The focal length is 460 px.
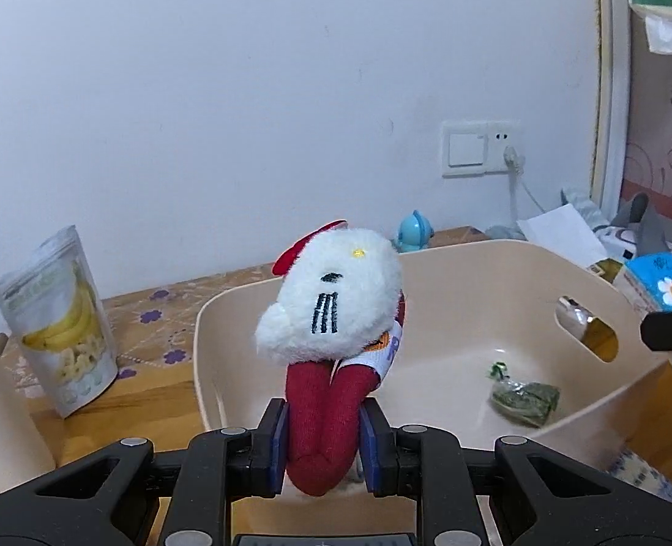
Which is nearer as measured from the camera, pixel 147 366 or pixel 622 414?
pixel 622 414

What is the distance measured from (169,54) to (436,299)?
42.7 centimetres

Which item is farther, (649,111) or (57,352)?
(649,111)

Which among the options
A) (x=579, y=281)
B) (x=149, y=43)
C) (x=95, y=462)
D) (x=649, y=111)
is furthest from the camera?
(x=649, y=111)

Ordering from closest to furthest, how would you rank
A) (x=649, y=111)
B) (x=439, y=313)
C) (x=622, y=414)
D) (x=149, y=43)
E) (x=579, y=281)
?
(x=622, y=414), (x=579, y=281), (x=439, y=313), (x=149, y=43), (x=649, y=111)

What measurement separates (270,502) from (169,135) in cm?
49.2

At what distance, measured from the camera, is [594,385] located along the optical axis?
0.317 m

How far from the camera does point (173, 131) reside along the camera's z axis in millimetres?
536

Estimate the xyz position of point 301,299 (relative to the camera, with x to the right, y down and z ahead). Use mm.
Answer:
(-11, 9, 147)

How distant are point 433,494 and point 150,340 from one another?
18.62 inches

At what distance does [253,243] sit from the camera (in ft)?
2.092

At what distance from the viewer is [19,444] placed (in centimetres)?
26.6

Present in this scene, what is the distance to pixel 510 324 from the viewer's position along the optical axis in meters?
0.412

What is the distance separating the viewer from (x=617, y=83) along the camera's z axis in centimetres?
71.8

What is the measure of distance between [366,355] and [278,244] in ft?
1.708

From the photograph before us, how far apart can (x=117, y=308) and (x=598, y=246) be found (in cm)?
60.7

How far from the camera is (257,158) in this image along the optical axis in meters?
0.592

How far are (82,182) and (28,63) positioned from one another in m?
0.177

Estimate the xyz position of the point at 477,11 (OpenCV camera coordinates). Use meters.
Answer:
(0.223, -0.414, 0.611)

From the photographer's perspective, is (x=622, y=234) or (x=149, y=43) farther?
(x=622, y=234)

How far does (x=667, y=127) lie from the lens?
0.654m

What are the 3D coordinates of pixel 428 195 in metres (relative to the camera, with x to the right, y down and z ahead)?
(0.148, -0.124, 0.714)

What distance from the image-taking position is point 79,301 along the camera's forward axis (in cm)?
39.0
